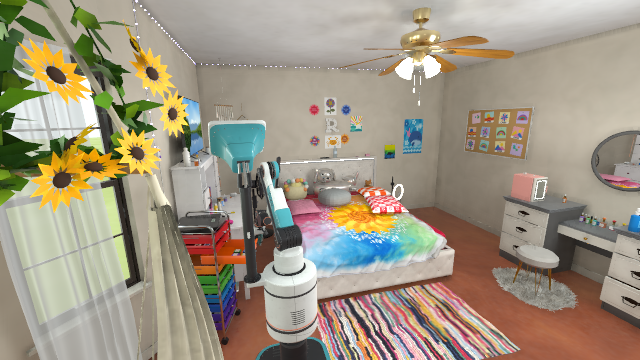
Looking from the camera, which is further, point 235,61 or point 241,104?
point 241,104

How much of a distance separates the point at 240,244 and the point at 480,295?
7.515 feet

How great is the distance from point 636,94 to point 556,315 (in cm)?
207.2

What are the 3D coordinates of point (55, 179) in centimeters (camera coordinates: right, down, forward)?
(-49.5, -0.1, 49.8)

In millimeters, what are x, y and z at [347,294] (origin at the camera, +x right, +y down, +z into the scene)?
(268, 1115, 2592)

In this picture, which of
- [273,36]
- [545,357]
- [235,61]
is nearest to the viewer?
[545,357]

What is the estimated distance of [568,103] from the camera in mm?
2864

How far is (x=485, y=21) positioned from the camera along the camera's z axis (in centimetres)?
221.7

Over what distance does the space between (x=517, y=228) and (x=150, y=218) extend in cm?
353.5

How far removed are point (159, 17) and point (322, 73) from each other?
2.440m

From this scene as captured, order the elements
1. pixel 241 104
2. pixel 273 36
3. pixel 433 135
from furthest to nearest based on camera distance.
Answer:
pixel 433 135
pixel 241 104
pixel 273 36

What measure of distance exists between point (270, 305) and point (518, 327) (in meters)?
2.089

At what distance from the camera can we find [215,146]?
4.183 feet

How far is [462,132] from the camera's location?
4318 mm

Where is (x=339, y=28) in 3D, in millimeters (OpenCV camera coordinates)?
(171, -1327, 2331)

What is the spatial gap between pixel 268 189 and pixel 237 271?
131.8 cm

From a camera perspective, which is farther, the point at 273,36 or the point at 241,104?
the point at 241,104

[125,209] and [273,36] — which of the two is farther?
[273,36]

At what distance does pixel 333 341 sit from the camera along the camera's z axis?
203.9cm

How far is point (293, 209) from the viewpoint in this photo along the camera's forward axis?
3203 mm

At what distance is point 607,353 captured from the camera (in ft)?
6.255

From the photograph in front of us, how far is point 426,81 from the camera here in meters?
4.540

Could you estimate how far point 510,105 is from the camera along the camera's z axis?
3.497 meters
